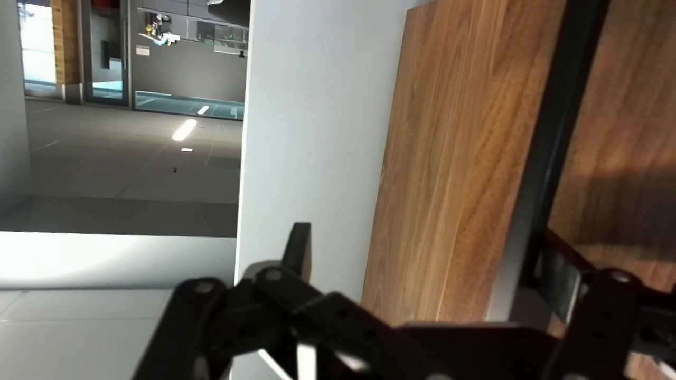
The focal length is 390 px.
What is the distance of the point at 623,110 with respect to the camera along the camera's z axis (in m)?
0.344

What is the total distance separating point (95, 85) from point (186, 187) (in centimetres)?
450.9

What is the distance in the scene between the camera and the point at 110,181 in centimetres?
346.2

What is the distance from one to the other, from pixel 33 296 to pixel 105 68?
6.080m

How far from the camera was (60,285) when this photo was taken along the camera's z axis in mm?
1801

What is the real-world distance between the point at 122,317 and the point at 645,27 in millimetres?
1895

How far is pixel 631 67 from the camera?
33.8cm

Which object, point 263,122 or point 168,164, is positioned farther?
point 168,164

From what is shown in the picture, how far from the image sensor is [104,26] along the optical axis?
639.3 centimetres

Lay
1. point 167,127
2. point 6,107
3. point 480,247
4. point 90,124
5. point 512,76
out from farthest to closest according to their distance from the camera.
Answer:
point 167,127 > point 90,124 > point 6,107 > point 480,247 > point 512,76

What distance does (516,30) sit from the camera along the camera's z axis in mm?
481

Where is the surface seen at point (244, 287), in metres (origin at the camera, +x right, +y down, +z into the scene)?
(-0.029, 0.029, 0.116)

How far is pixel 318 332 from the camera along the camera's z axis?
0.288ft

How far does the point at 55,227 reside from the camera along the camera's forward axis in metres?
1.791

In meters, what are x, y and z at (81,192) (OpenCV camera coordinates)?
(-2.076, 0.010, 3.106)

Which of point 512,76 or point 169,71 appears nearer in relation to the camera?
point 512,76

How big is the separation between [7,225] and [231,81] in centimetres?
530.3

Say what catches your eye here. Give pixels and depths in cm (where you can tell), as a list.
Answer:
- pale side wall (322, 132): 84.1 cm
- dark lengthwise strip (554, 132)
- wood panel (454, 158): 60.1 cm
